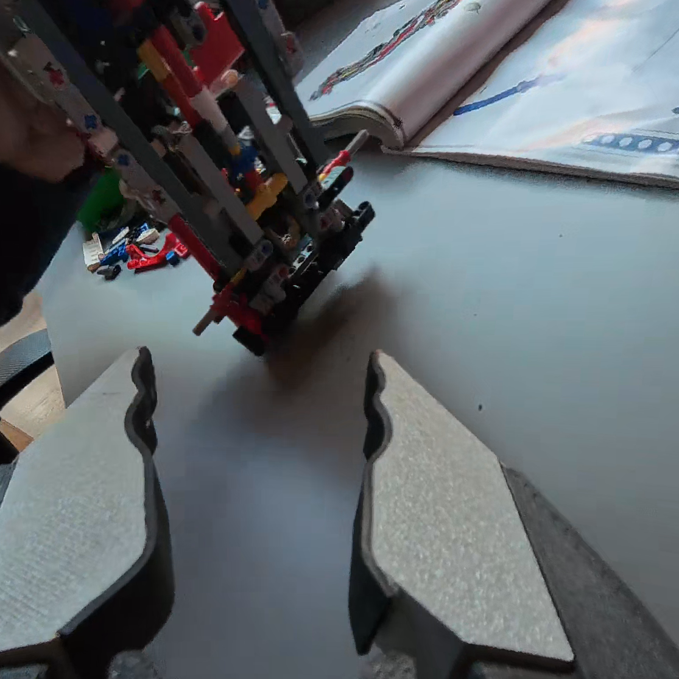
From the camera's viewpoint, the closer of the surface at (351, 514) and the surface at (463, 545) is the surface at (463, 545).
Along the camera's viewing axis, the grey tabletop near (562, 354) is 19.7 cm out.
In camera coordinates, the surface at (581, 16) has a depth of 35.3 cm.
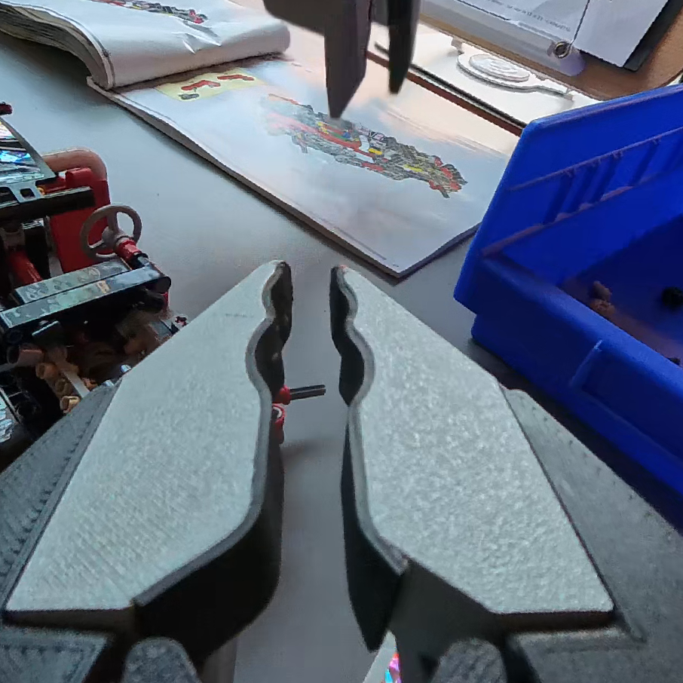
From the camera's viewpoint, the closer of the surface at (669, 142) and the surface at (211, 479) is the surface at (211, 479).
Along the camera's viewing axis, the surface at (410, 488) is 7.9 cm out.
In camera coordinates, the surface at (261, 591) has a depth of 7.9 cm.
